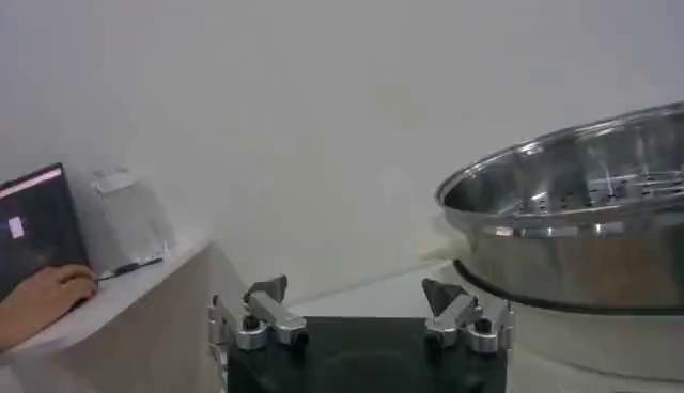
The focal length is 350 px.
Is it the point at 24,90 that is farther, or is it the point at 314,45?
the point at 24,90

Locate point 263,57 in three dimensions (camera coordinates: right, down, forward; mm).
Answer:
(-144, -265, 666)

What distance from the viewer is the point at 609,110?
0.610m

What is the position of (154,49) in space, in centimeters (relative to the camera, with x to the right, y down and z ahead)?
(-36.3, -28.9, 68.7)

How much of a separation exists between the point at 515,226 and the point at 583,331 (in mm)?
85

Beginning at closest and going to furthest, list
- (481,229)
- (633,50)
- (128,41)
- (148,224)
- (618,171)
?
(481,229), (618,171), (633,50), (128,41), (148,224)

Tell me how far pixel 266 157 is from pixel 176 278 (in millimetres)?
362

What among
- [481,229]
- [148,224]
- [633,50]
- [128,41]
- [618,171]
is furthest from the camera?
[148,224]

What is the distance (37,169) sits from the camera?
773mm

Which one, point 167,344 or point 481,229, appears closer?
point 481,229

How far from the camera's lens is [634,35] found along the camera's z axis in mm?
575

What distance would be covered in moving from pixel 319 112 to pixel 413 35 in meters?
0.218

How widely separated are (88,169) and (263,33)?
1.604 feet

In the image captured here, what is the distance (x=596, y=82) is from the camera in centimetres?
60.0

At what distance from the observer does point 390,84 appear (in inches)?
25.55

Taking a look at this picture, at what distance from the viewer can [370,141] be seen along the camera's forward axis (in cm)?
68.3

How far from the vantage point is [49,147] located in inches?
30.10

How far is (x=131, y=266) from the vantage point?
68.4cm

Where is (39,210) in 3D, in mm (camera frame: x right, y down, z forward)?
(-629, 29, 732)

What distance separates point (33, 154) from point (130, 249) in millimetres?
307

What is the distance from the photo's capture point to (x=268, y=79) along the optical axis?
676 mm

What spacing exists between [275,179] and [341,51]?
281 millimetres

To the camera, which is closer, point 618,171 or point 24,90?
point 618,171
